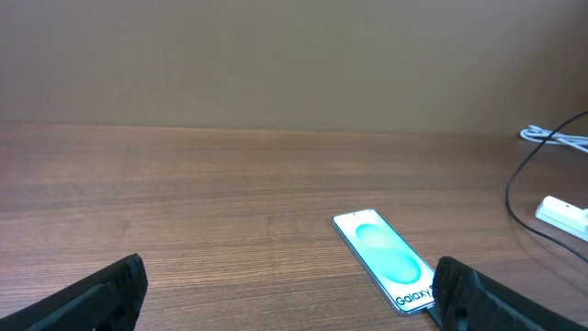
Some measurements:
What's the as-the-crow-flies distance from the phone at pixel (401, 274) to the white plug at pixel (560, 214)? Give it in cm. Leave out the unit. 30.7
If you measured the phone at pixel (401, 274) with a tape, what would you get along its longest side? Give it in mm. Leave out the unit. 141
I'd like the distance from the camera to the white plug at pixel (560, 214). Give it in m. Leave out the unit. 0.434
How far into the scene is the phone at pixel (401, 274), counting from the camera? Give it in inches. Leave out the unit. 12.4
